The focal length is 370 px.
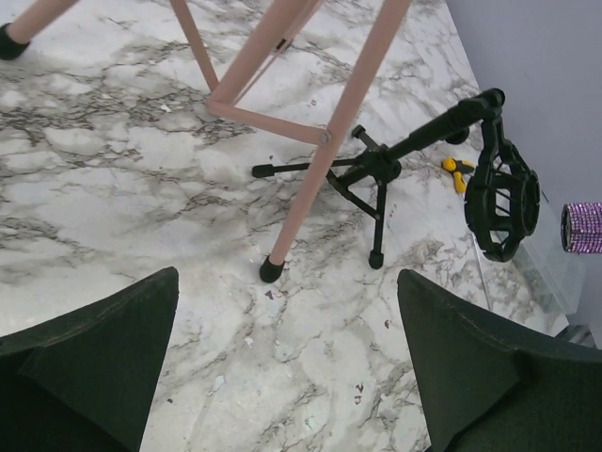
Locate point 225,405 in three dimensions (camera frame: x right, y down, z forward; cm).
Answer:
(-6.3, 14.0, 29.5)

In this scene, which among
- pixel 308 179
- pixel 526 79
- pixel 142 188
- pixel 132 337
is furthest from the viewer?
pixel 526 79

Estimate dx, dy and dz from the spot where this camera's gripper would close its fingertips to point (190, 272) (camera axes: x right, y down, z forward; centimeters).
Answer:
(-8.9, 1.6, 16.0)

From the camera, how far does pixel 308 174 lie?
262mm

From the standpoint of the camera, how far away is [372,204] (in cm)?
45.9

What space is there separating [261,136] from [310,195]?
14.9 cm

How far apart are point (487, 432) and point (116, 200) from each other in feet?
0.959

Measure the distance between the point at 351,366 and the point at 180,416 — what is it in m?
0.173

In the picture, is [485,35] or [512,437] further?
[485,35]

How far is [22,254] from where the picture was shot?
24.7 centimetres

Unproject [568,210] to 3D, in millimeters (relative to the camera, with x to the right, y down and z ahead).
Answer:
(191, -15, 263)

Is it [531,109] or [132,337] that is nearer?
[132,337]

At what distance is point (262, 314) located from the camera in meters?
0.336

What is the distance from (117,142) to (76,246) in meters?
0.093

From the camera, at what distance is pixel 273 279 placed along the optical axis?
34.0 centimetres

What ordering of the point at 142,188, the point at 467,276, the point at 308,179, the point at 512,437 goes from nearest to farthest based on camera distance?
the point at 512,437
the point at 308,179
the point at 142,188
the point at 467,276

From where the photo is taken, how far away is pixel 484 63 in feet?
2.476

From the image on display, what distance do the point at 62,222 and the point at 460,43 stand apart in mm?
788

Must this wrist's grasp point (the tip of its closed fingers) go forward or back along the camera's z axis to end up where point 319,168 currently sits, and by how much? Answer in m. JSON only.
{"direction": "forward", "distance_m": 0.105}

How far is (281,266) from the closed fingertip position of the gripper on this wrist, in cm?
18.2

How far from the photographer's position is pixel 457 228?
0.554 metres

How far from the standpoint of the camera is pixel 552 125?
681 mm

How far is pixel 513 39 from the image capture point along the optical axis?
0.709 metres

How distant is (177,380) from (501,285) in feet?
1.669

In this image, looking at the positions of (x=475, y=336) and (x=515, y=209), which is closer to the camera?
(x=475, y=336)

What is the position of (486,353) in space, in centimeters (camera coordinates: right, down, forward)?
(3.9, 2.6, 7.8)

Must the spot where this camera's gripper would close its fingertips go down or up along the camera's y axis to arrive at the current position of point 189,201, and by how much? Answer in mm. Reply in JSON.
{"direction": "up", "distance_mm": 44}
